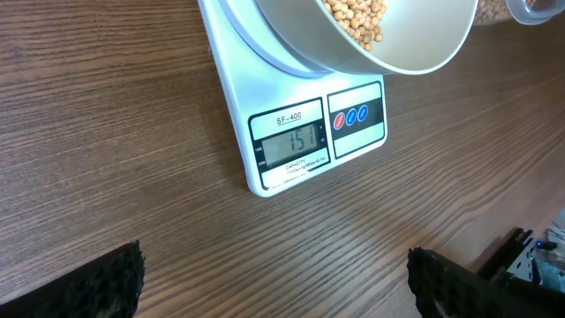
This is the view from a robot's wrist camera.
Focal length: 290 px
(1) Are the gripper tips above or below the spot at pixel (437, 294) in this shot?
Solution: In the shot, the gripper tips are above the spot at pixel (437, 294).
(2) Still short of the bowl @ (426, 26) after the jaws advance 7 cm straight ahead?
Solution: yep
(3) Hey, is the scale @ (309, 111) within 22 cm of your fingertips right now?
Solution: yep
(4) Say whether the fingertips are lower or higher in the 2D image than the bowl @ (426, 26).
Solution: The fingertips are lower in the 2D image.
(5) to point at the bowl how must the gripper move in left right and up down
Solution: 10.2 cm to the right and 6.9 cm up in the end effector's frame.
